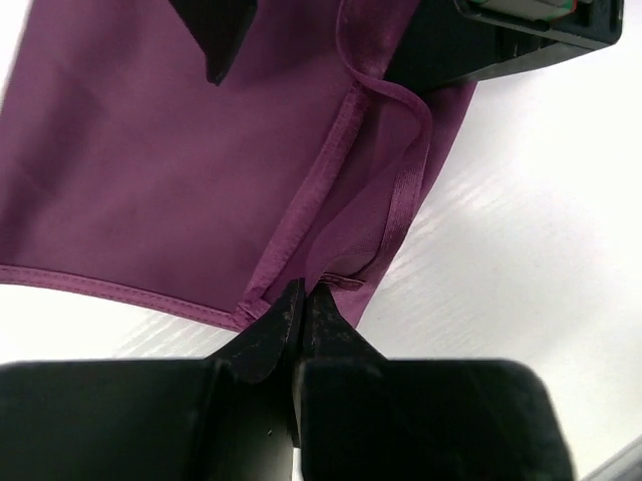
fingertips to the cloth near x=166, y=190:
3.1 in.
